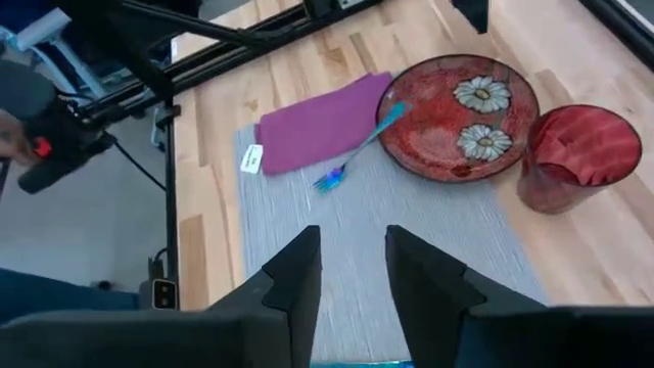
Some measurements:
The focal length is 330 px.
In the comparison between point [483, 154] and point [99, 256], the closer to the camera is point [483, 154].
The estimated depth of point [433, 304] from the camera is 2.8 inches.
Of point [487, 46] and point [349, 263], the camera is closer to point [349, 263].
The range offset of point [172, 23] beyond point [447, 147] is 4.5 inches.
